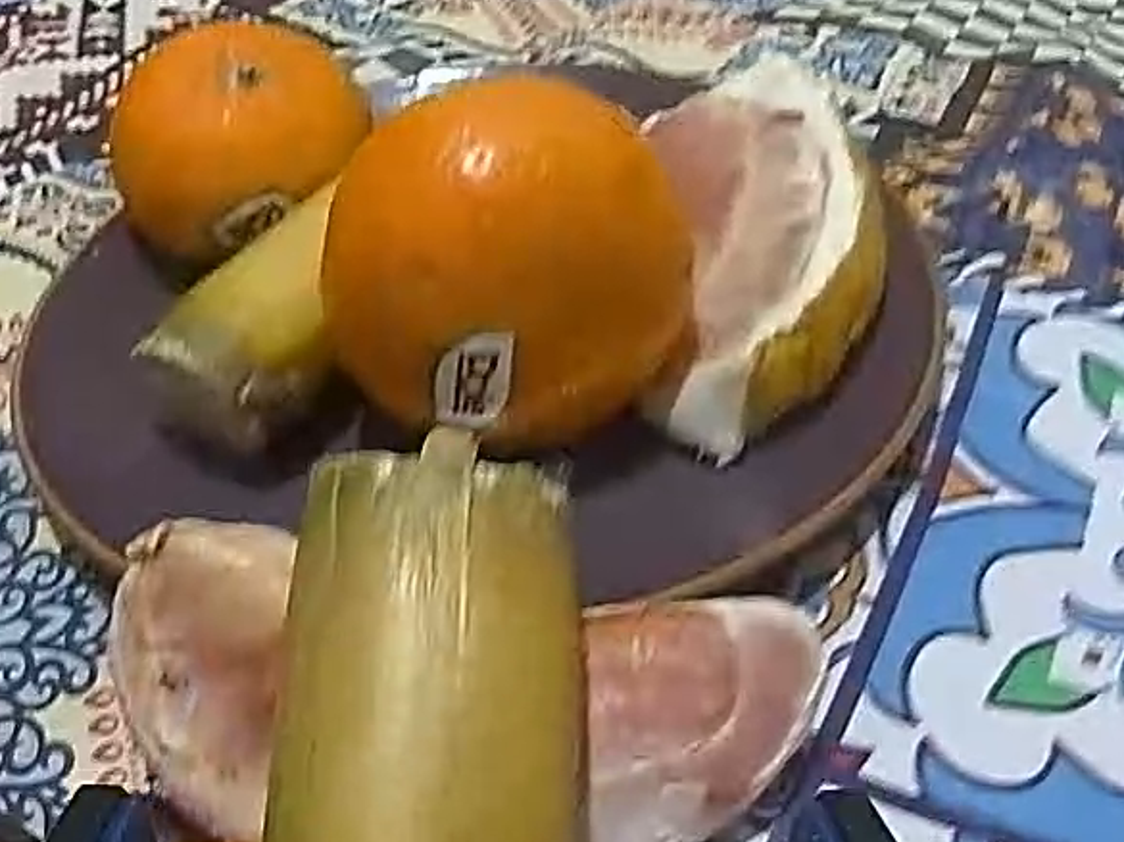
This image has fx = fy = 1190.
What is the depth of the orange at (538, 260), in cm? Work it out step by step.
Real size ≈ 6.1 cm
Endpoints: (321, 260), (690, 260)
Size in pixels = 690 - 321 = 369 px
Depth = focal length * real size / size in pixels = 1190 * 6.1 / 369 = 19.7 cm
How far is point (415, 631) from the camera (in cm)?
13.1
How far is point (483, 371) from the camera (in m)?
0.186
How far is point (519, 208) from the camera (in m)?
0.180
